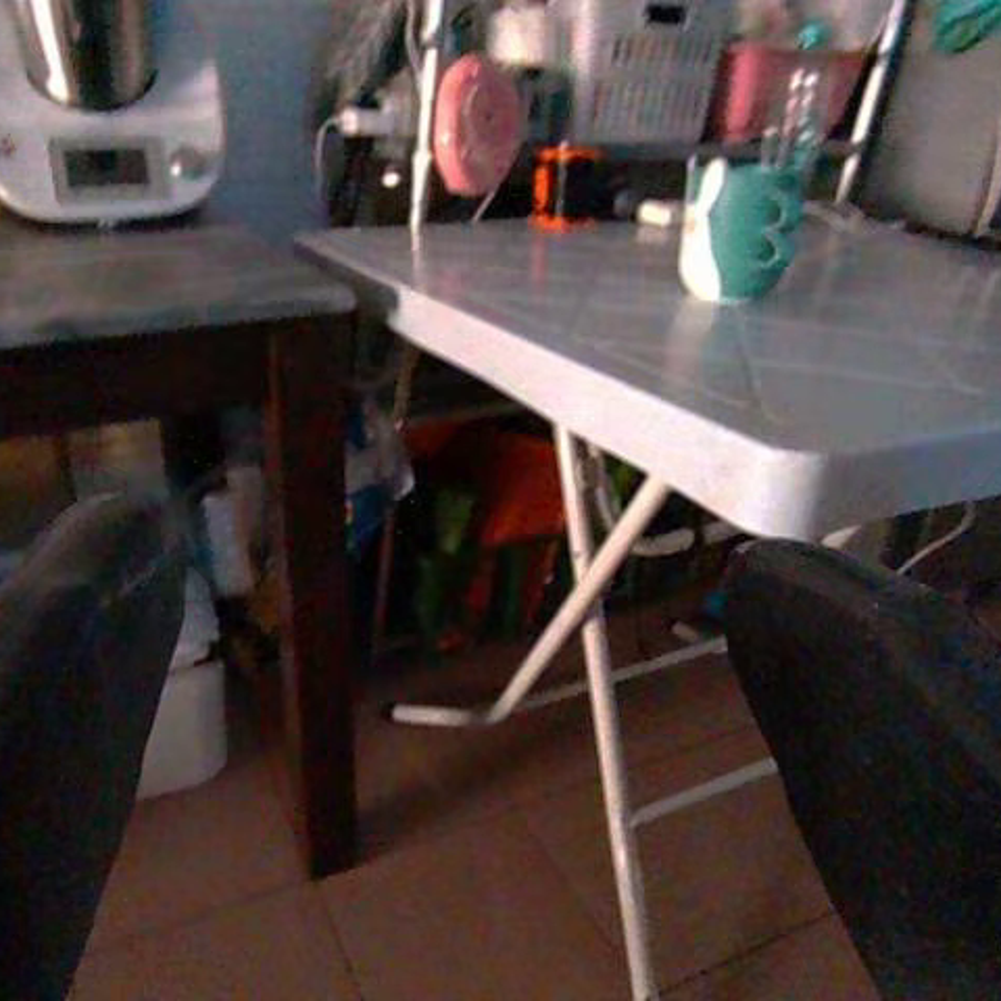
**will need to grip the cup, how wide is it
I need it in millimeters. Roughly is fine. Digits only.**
80

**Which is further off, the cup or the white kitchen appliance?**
white kitchen appliance

